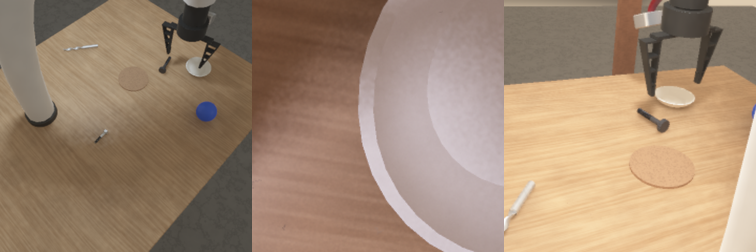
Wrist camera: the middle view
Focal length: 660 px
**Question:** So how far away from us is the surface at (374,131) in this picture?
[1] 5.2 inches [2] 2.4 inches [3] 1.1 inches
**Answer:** 1

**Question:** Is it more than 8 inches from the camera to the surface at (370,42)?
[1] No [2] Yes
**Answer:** 1

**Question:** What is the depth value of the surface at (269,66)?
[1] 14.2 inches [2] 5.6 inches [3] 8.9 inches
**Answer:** 2

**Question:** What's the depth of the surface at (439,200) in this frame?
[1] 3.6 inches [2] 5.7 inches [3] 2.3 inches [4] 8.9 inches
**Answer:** 2

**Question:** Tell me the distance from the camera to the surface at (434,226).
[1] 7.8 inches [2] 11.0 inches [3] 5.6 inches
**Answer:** 3

